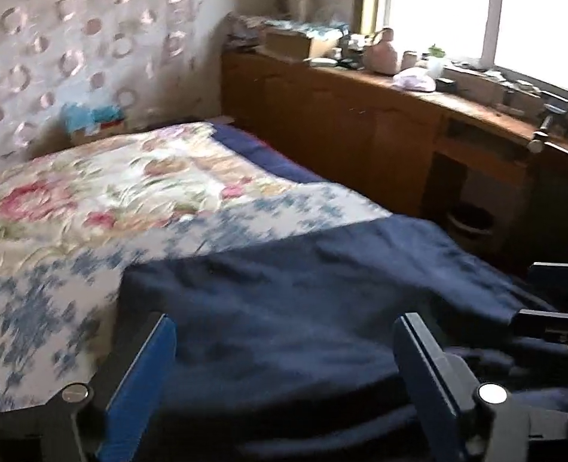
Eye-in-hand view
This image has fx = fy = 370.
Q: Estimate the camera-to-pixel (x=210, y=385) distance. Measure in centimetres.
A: 21 cm
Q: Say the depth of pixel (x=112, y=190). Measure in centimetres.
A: 95 cm
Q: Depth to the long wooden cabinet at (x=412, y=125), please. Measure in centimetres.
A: 137 cm
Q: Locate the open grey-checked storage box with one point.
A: Open grey-checked storage box not visible
